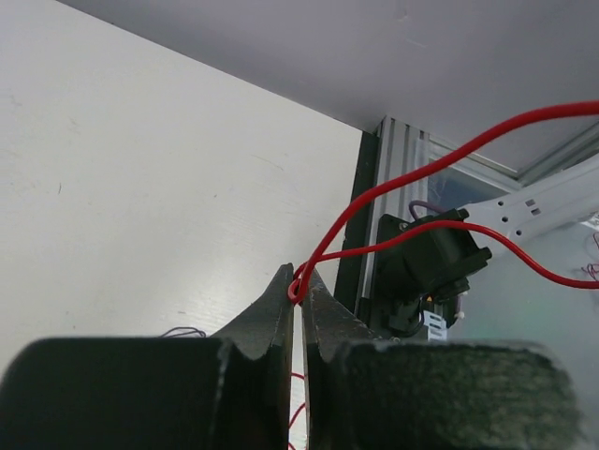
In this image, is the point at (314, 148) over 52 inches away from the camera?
No.
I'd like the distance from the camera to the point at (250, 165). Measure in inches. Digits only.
20.3
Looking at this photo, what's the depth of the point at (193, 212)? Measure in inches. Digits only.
17.9
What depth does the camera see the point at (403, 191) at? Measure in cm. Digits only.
58.7
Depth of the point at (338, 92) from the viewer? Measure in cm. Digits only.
63.7
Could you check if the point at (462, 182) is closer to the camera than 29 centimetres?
No.
